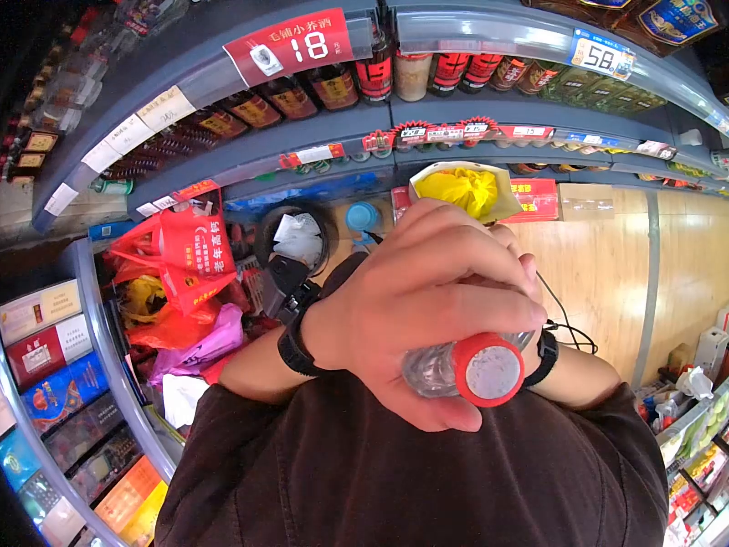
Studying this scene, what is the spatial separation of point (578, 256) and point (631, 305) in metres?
0.70

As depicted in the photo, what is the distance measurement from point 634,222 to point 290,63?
7.038 ft

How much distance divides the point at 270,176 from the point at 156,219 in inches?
16.41

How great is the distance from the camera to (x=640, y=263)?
1277mm

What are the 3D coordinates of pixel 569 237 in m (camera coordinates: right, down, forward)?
(1.186, -0.222, 1.312)

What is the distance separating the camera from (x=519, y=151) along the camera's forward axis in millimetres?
820

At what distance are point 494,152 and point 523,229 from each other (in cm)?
69.2

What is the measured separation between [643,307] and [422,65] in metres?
2.31

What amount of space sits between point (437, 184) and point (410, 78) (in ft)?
1.49

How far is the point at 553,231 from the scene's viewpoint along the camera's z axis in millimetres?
1332

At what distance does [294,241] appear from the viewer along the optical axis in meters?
1.30

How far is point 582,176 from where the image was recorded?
111.6cm

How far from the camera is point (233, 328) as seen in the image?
800 mm

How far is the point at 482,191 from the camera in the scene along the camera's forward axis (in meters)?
0.77

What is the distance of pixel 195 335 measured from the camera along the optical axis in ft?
2.33

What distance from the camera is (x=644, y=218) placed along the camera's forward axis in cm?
119.1

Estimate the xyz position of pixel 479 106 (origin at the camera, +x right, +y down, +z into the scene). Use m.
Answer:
(0.226, -0.345, 0.466)

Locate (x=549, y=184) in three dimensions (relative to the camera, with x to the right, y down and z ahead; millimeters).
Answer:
(797, -397, 986)
